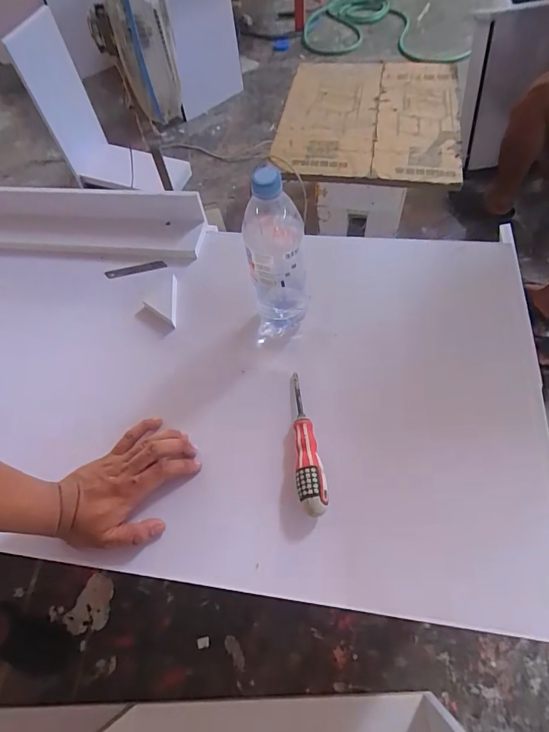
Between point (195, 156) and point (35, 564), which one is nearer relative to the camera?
point (35, 564)

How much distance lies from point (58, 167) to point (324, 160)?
1.72m

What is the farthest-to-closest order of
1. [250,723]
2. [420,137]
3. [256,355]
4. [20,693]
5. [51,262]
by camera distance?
[420,137] → [20,693] → [250,723] → [51,262] → [256,355]

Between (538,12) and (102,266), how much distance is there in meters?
2.03

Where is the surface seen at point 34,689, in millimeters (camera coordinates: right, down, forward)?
(-607, 818, 1044)

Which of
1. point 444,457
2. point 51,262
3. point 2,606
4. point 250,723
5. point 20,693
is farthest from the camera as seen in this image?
point 2,606

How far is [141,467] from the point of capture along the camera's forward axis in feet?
1.58

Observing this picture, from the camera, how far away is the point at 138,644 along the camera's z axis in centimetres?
107.2

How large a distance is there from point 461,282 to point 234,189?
1.72m

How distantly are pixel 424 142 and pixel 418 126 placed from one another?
11.4cm

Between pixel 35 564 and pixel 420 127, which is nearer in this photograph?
pixel 35 564

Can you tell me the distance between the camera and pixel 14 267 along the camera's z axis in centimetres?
74.7

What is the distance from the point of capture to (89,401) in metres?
0.66

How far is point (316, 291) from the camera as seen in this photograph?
639 mm

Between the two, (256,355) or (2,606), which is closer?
(256,355)

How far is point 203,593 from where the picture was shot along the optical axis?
1.09 m

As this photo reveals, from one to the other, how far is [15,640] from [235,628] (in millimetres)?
579

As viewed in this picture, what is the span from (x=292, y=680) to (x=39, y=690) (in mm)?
641

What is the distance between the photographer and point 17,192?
2.447 ft

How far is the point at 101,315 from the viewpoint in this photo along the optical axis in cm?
67.8

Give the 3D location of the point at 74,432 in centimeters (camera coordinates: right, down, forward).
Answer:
(-32.7, 10.9, 67.0)

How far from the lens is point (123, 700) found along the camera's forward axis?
1.02 metres

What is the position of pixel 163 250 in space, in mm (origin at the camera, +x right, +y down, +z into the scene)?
(-191, -199, 696)
